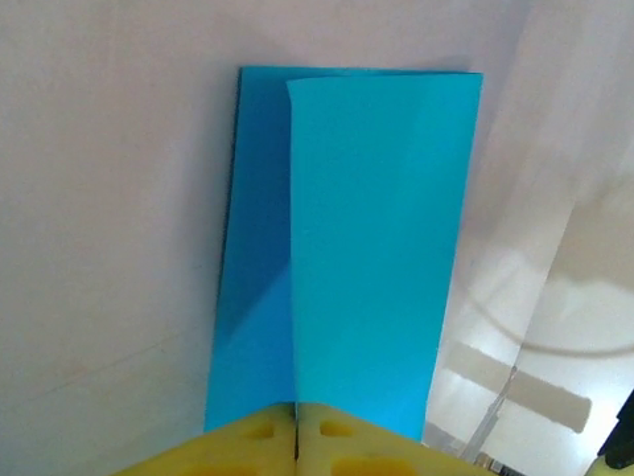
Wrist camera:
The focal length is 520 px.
Input: depth from camera for the point at (628, 198)
(in m)
Output: 0.598 m
Input: Does the camera see the point at (535, 27) from a shorter distance than the point at (448, 337)?
Output: Yes
Input: I want to know how far the point at (377, 65) is from the camera. (in m)
Output: 0.101 m
Input: What distance separates the point at (538, 236) from the camera? (in m)
Output: 0.400 m
Input: The point at (21, 418) is it farther from camera than the point at (597, 423)?
Output: No
